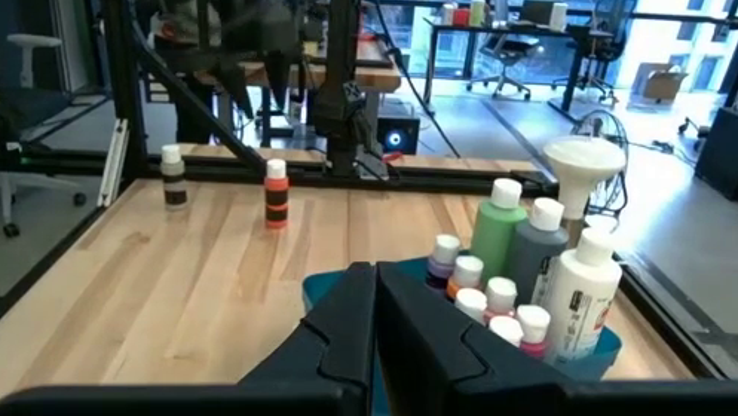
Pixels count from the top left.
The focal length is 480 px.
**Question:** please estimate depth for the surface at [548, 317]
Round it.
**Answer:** Approximately 41 cm

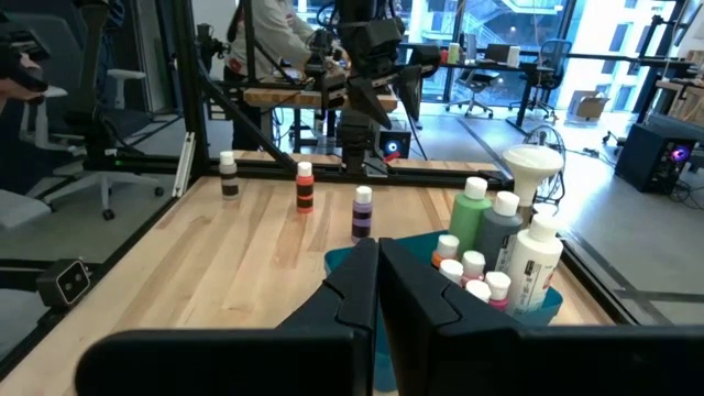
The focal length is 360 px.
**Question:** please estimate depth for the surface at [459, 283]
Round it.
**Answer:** Approximately 42 cm

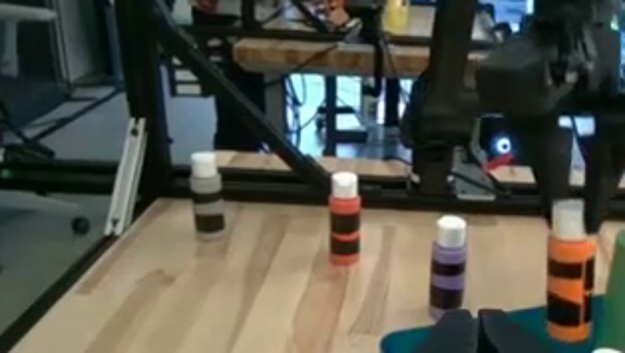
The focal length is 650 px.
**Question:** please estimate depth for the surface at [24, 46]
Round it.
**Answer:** Approximately 364 cm

